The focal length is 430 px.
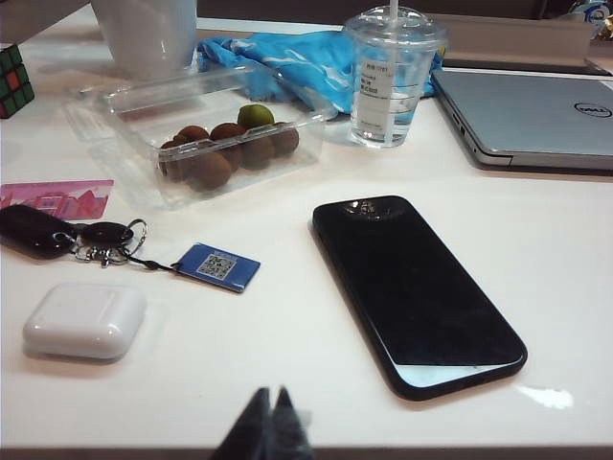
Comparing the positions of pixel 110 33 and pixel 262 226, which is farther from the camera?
pixel 110 33

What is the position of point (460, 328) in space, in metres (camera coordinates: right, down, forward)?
(0.085, 0.056, 0.254)

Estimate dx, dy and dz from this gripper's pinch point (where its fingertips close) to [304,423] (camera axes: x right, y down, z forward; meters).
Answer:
(0.004, 0.057, 0.121)

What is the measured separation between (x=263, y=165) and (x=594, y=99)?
16.70 inches

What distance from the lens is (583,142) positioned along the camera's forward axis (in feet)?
1.41

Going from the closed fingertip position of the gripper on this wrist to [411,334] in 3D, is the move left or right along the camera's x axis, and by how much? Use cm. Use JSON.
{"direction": "right", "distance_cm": 6.4}

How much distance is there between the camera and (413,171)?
41.3cm

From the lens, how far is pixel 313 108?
1.418 ft

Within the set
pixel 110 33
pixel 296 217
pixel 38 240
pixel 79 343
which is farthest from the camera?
pixel 110 33

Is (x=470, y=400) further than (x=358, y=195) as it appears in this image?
No

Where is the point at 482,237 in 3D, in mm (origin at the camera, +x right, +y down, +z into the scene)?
(130, 5, 338)

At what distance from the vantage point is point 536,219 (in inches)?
14.18

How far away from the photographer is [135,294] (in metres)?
0.25

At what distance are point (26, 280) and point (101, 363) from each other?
92 millimetres

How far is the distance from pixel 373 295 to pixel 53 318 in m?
0.18

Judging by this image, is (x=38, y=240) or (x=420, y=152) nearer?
(x=38, y=240)

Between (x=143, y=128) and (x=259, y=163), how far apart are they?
0.16 metres

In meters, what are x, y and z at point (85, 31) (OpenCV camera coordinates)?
(-0.377, -0.330, 0.719)

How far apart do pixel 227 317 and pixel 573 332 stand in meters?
0.21

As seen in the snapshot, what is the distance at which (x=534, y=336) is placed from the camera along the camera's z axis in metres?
0.27

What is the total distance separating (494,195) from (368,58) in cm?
16.7

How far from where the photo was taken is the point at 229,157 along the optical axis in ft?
1.13

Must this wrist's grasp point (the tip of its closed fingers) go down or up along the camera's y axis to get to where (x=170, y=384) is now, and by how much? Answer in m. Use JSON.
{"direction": "down", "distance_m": 0.042}

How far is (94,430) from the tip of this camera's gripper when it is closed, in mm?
158

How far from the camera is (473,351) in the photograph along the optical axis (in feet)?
0.80

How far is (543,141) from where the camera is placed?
426 millimetres

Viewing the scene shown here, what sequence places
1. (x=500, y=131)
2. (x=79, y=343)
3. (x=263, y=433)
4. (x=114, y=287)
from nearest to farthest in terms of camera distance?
(x=263, y=433) → (x=79, y=343) → (x=114, y=287) → (x=500, y=131)
